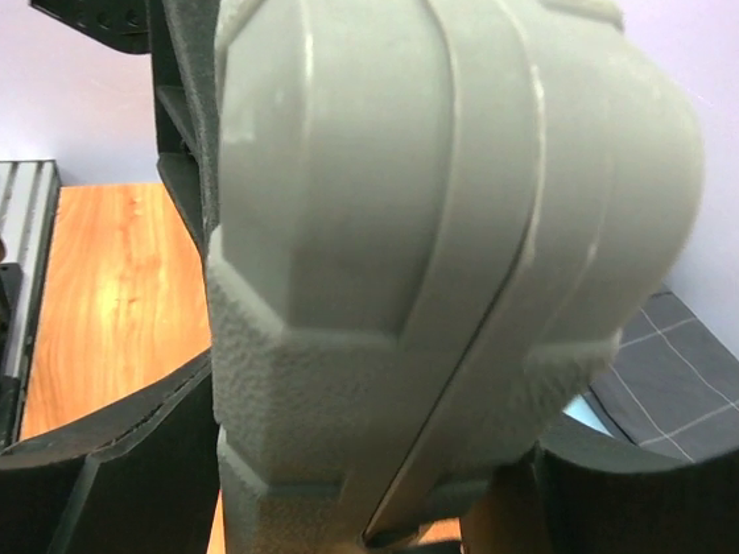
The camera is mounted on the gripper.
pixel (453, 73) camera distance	0.041 meters
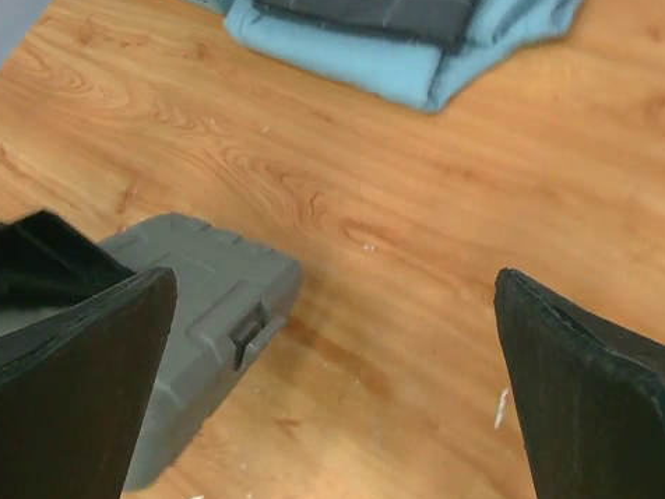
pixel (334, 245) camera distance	0.457 meters
